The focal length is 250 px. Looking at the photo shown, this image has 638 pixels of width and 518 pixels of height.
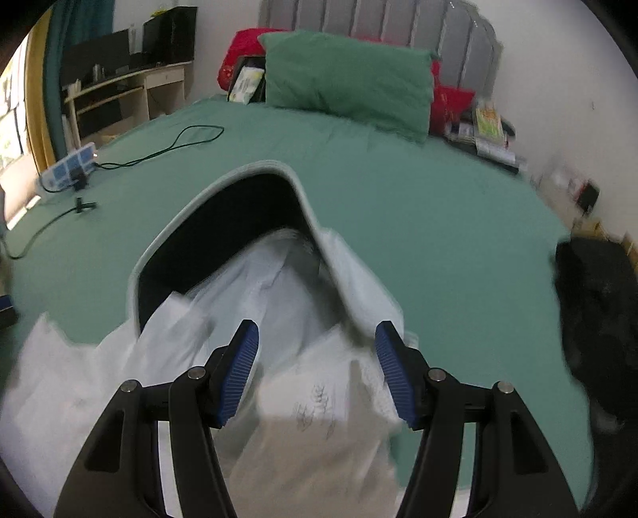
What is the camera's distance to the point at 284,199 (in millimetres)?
191

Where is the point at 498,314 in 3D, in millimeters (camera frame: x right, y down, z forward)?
(213, 58, 227)

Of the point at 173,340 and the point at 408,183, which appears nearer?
the point at 173,340

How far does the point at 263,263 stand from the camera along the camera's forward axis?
21.6 cm

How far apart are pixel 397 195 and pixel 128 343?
0.408 m

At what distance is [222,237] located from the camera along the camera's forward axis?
0.195 m

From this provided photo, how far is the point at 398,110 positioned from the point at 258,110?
485 millimetres

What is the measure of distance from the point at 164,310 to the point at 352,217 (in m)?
0.245

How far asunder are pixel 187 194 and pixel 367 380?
0.333 metres

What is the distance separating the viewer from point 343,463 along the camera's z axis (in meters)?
0.109

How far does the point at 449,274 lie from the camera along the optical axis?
263 millimetres

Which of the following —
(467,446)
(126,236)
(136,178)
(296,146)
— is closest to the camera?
(467,446)

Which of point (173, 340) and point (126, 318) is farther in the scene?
point (126, 318)

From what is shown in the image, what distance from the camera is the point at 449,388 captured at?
0.213 ft

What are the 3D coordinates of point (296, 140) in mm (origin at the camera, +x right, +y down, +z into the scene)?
(-48, -287, 513)

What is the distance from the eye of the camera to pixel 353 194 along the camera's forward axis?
35.8 cm

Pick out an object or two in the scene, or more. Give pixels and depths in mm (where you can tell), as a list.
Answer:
- black bag [598,311]
- green pillow [347,80]: 641 mm
- paper tag [307,398]: 137 mm

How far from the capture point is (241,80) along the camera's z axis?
0.807 metres
